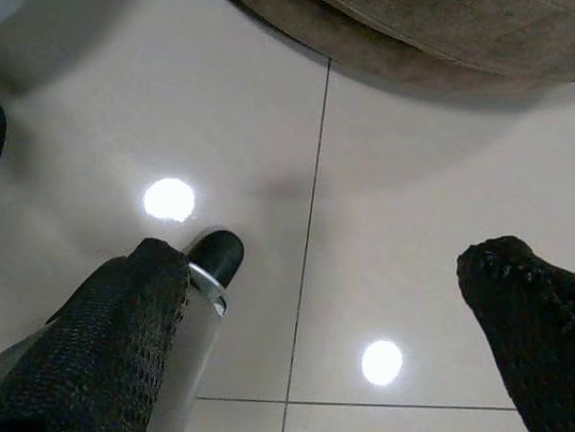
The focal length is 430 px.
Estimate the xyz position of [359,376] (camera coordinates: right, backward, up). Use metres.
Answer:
(0.108, -0.641, -0.242)

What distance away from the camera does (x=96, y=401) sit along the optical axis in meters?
0.06

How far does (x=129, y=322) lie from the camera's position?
0.229ft

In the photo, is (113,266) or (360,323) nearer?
(113,266)

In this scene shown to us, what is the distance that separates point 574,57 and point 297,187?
1.138 feet

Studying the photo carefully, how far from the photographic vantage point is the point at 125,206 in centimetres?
57.4

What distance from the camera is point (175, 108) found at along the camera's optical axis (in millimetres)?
578

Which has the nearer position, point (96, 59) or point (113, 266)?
point (113, 266)

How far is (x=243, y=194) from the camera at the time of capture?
0.60m

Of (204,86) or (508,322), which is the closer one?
(508,322)

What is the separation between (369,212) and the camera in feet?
2.06

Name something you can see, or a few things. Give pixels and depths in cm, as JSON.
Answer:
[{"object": "sofa", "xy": [463, 29], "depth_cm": 35.4}]

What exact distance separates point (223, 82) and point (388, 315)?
0.41 metres

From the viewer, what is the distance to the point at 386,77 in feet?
1.84

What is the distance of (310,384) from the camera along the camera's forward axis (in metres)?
0.63

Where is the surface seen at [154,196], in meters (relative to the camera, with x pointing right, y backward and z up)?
(-0.180, -0.584, 0.027)

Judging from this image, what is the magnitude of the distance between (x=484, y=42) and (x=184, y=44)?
14.77 inches

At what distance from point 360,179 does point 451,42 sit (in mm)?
265
